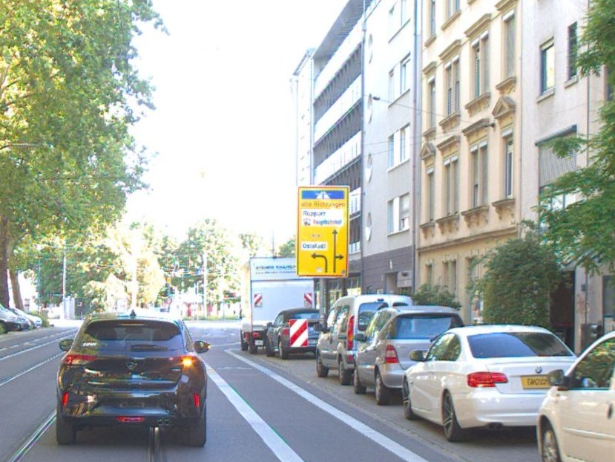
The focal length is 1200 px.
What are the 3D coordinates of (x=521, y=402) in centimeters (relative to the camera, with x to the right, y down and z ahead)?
(251, 193, 1433)

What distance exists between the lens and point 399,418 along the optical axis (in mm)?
17679

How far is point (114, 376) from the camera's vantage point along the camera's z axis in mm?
12418

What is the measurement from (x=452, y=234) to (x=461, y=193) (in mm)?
1773

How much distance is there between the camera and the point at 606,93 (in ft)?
96.0

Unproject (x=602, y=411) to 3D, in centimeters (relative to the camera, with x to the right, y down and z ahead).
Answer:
(254, 150, 1060)

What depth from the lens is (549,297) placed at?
33.7 m

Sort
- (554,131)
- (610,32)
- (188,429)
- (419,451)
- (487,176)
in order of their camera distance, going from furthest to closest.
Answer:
(487,176), (554,131), (610,32), (419,451), (188,429)

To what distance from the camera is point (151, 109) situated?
49283 millimetres

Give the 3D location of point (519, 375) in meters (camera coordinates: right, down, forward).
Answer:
(2.51, 1.64, 14.47)

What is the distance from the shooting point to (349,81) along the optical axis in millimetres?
73866

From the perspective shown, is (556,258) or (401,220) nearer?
(556,258)

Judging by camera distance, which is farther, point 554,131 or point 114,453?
point 554,131

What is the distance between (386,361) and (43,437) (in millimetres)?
7851

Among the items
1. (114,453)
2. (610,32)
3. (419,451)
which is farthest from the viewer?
(610,32)

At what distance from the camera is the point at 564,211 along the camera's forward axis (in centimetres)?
2698

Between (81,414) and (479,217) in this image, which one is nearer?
(81,414)

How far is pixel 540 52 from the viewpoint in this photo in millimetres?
34076

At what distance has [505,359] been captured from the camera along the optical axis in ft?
47.4

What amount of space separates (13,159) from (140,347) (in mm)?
51904

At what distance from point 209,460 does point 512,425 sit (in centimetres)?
467

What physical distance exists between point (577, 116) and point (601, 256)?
5518 millimetres

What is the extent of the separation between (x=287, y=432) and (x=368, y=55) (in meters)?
46.6
